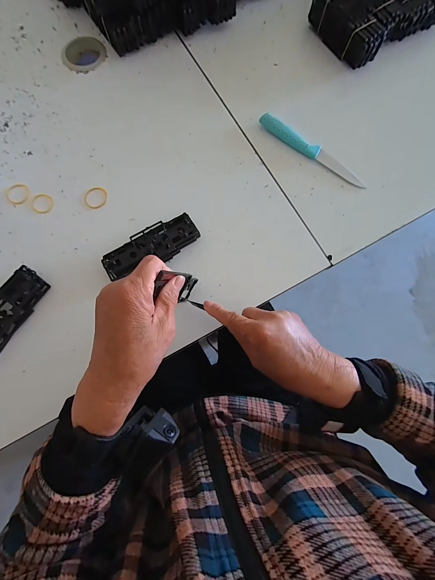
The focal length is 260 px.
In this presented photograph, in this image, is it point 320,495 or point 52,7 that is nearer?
point 320,495

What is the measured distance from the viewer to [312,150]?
0.38 metres

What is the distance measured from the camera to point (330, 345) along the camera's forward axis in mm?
1106

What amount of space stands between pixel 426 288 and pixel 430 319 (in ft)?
0.48

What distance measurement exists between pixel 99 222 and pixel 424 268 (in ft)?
4.52

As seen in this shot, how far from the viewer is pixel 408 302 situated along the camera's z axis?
115.3cm

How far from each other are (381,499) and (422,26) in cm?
67.6

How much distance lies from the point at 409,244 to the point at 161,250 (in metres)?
1.29

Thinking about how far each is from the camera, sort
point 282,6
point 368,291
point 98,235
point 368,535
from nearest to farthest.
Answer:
point 368,535
point 98,235
point 282,6
point 368,291

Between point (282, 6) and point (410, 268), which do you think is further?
point (410, 268)

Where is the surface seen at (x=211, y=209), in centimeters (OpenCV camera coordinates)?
(-0.8, -11.5, 37.1)

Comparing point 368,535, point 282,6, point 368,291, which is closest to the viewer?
point 368,535

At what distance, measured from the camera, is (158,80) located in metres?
0.41

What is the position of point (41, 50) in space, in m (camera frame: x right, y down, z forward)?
(-0.291, -0.396, 0.428)

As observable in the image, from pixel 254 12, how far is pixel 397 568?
722mm

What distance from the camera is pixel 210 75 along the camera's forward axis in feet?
1.38

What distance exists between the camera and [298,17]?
17.59 inches

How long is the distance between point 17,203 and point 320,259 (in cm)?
43.2

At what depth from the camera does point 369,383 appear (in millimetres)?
263

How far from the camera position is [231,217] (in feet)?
1.20

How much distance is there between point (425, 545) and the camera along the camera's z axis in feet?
0.58

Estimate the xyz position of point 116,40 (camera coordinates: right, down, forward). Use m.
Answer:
(-0.157, -0.385, 0.399)

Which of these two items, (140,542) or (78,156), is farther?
(78,156)
